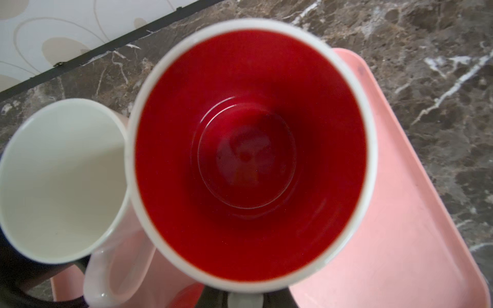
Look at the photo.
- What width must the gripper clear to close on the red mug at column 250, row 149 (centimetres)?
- 8.7cm
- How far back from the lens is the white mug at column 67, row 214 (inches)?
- 4.4in
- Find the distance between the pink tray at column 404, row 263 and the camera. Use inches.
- 6.3in
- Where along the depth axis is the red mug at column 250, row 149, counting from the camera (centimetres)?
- 13.3cm
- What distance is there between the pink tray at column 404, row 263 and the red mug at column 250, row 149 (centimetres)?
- 17.8cm
